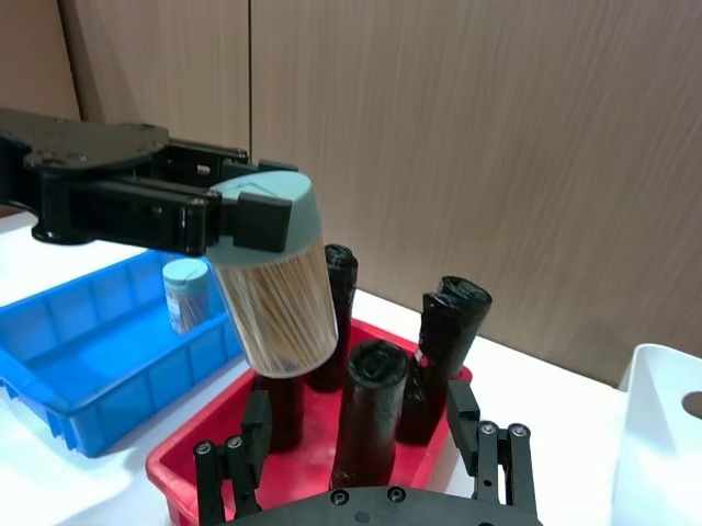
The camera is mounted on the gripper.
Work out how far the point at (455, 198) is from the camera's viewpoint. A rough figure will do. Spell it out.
fifty-three centimetres
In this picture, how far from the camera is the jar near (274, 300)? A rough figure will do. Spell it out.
seventeen centimetres
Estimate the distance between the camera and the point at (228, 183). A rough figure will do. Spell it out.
eighteen centimetres
